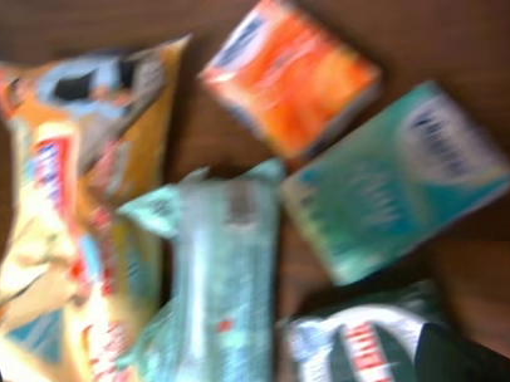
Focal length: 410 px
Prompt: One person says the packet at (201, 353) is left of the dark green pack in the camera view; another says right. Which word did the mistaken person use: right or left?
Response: Right

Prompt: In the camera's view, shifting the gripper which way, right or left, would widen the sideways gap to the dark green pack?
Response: Left

